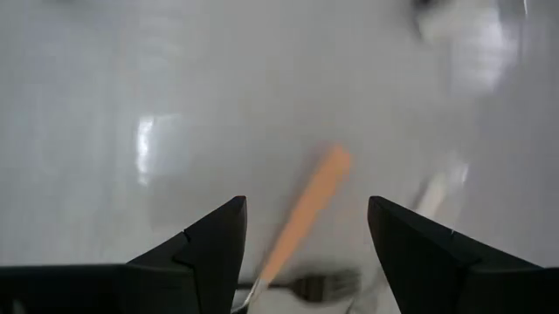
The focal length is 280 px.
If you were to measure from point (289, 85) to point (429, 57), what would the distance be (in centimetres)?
15.7

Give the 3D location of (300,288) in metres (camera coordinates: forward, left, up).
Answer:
(0.249, -0.017, -0.114)

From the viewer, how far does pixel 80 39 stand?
21.7cm

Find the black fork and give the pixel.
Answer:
[316, 283]

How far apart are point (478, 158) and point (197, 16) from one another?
0.320 meters

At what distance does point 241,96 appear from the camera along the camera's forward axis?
24.6 centimetres

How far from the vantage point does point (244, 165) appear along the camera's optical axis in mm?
245

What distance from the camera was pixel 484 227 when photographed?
0.308m

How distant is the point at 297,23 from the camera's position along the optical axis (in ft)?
0.858

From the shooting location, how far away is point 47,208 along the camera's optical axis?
0.208m

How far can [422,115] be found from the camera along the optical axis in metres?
0.292

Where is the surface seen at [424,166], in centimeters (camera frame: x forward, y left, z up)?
(29.1, -14.7, -0.6)

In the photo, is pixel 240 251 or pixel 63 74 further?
pixel 63 74

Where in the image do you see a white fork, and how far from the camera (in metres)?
(437, 188), 0.294 metres

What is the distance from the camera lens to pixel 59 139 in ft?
0.692

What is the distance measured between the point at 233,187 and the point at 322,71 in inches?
5.36

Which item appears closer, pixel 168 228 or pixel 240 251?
pixel 240 251

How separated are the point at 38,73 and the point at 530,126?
0.491 m

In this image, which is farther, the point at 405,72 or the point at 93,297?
the point at 405,72
